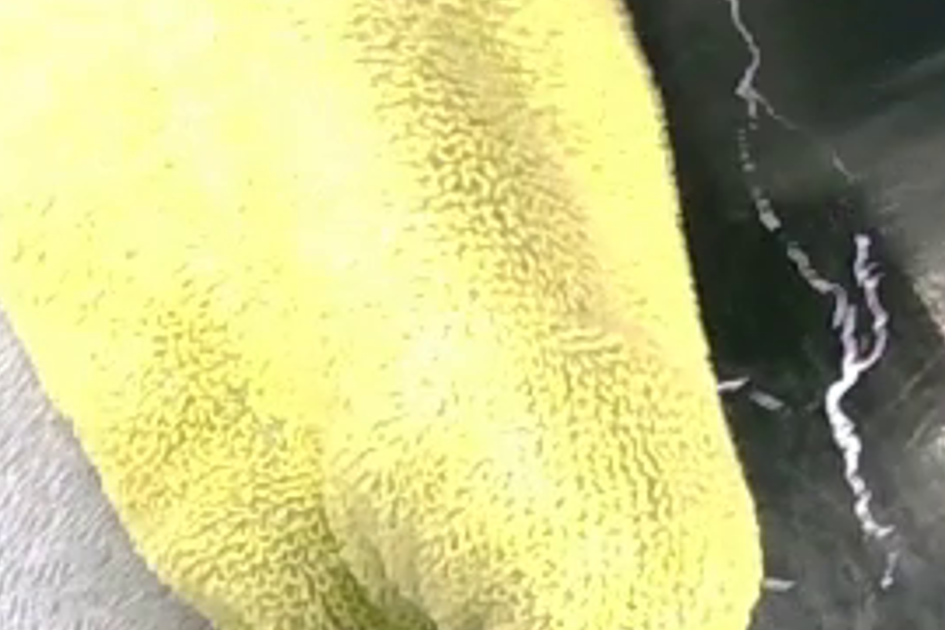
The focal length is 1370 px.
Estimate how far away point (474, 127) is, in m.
0.130
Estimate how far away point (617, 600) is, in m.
0.119
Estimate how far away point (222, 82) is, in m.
0.129
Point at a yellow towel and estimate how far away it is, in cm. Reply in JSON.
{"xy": [281, 54], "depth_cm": 12.8}
